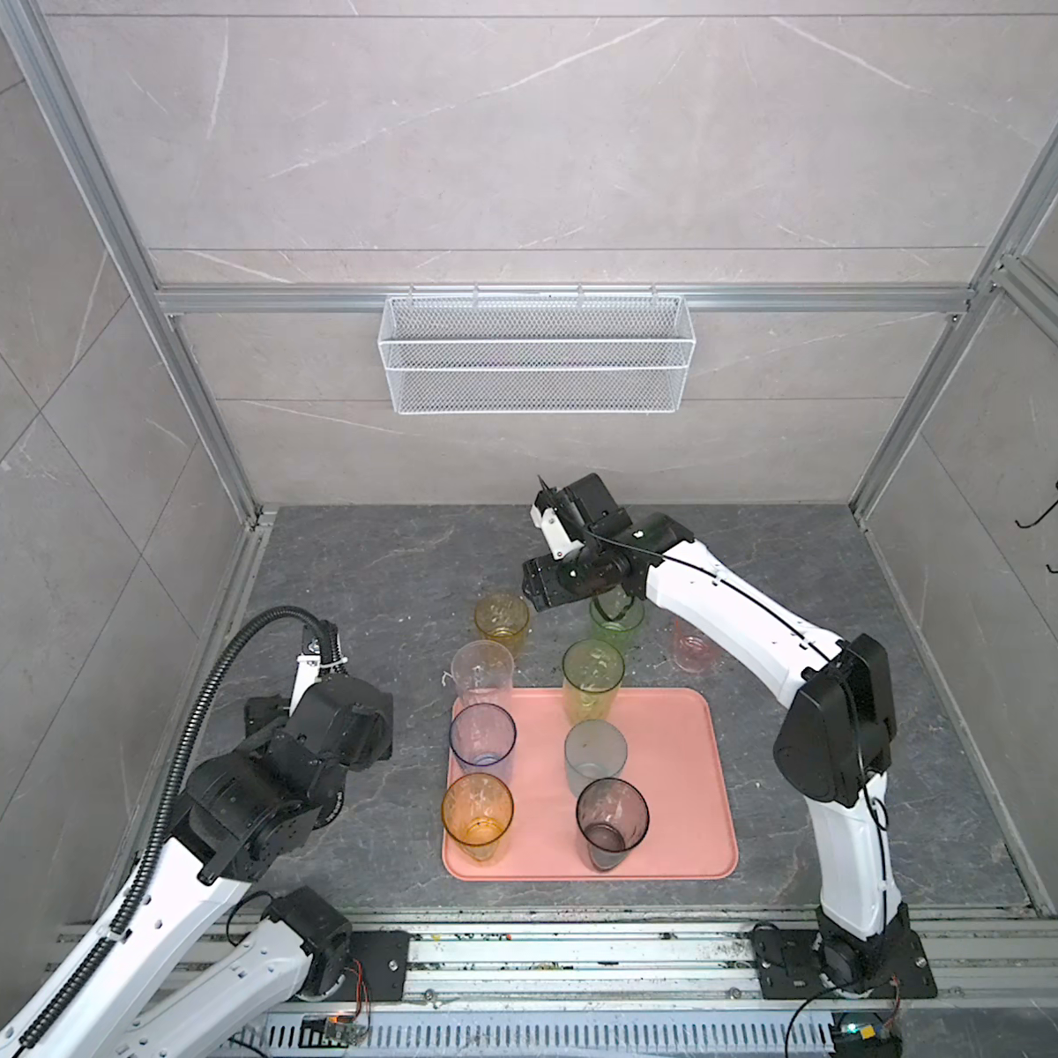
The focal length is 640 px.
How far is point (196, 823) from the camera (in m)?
0.452
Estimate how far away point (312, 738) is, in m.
0.497
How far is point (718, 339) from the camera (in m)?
1.011
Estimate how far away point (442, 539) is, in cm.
119.3
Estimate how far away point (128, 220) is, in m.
0.857
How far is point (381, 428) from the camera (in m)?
1.137
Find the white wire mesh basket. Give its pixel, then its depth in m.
(443, 364), 0.904 m
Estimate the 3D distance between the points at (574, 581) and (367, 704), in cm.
33.2
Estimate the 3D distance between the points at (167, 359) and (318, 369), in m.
0.223
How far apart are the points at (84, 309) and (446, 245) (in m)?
0.478
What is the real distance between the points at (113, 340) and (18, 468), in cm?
24.9
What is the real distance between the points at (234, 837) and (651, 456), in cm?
93.9
